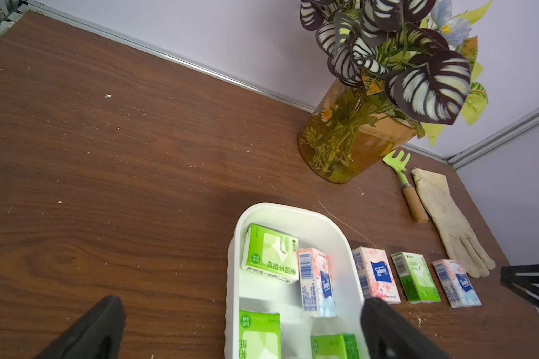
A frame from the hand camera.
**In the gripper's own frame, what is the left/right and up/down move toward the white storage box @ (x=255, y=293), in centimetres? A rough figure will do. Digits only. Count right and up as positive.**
[+1, -18]

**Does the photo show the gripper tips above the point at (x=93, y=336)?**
yes

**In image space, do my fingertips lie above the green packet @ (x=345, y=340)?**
yes

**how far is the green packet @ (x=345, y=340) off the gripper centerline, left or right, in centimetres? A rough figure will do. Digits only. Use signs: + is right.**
+11

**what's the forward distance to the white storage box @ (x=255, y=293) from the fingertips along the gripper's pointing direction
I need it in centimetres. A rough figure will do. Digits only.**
14

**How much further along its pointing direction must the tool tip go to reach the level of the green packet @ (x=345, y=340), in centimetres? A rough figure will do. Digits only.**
9

